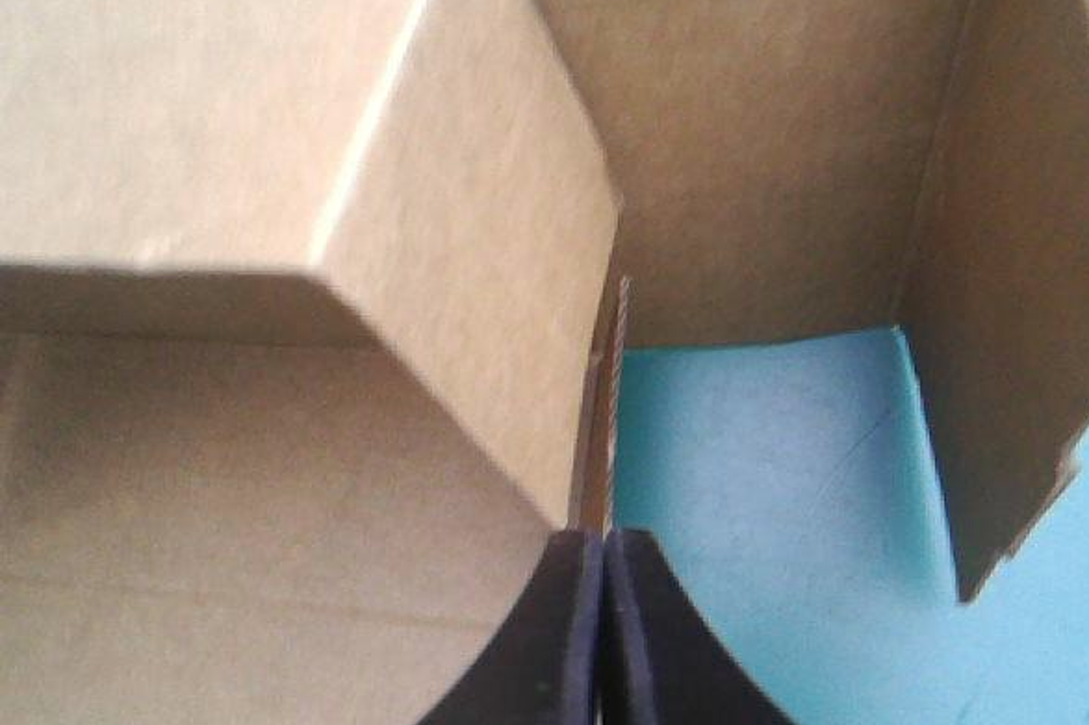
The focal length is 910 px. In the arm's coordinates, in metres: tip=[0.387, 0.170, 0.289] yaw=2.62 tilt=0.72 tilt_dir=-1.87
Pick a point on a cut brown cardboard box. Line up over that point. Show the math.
Cut brown cardboard box: at (880, 130)
Going straight down, the gripper lands at: (704, 648)
Offset right in the image: about 0.055 m
Offset up in the image: about 0.125 m
Image right, in the arm's axes = (cos(yaw), sin(yaw)) = (cos(2.62), sin(2.62)) = (-0.867, 0.498)
Image up, in the arm's axes = (-sin(yaw), cos(yaw)) = (-0.498, -0.867)
Move = offset right * image right + offset up * image up = 0.055 * (-0.867, 0.498) + 0.125 * (-0.498, -0.867) = (-0.110, -0.081) m
Goal = tip + move = (0.387, 0.170) + (-0.110, -0.081) = (0.277, 0.089) m
Length of the move = sqrt((-0.110)^2 + (-0.081)^2) = 0.137 m
Lined up to begin with (within 0.02 m)? 0.137 >= 0.02, so no
